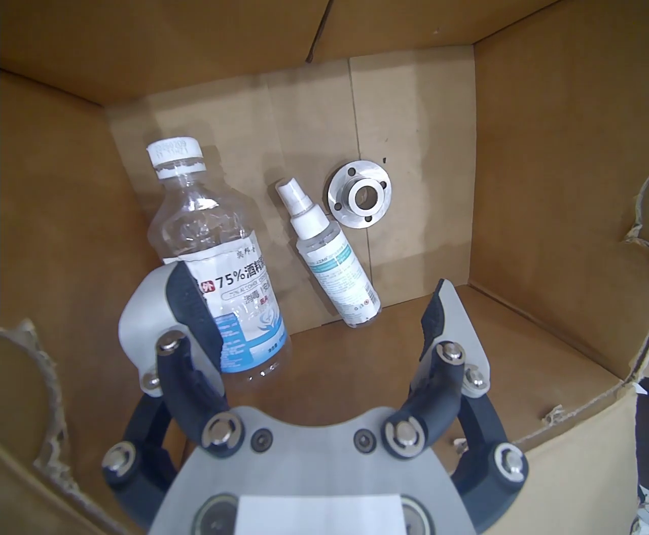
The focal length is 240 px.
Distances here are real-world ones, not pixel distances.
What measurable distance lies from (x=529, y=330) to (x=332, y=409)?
0.552 feet

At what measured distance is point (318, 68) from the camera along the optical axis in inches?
6.49

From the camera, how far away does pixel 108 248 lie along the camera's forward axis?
141mm

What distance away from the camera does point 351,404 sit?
0.553 feet

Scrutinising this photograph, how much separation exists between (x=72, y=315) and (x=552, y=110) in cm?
29.7

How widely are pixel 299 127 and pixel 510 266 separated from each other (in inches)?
8.15

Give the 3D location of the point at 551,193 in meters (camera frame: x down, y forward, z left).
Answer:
(-0.052, 0.155, -0.162)

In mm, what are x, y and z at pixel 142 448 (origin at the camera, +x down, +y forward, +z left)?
(53, 67, 51)

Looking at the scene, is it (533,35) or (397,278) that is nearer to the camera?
(533,35)

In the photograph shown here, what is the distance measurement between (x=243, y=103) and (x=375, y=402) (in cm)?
22.8

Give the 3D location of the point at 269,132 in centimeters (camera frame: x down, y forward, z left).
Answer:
(-10.0, 17.5, 3.3)

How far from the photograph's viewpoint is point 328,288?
0.676ft

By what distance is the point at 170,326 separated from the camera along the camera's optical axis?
0.085 meters

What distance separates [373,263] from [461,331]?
141 millimetres

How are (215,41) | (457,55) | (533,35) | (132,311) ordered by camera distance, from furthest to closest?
(457,55) > (533,35) > (215,41) > (132,311)

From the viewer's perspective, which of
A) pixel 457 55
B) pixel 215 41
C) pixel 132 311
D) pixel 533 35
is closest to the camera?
pixel 132 311

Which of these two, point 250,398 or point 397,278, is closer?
point 250,398

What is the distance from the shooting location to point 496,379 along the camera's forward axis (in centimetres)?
16.0

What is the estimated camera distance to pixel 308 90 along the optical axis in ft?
0.553

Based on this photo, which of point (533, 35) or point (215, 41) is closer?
point (215, 41)

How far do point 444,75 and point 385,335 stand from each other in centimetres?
21.8

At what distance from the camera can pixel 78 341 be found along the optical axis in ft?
0.361

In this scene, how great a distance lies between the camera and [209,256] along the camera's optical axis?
0.474 feet
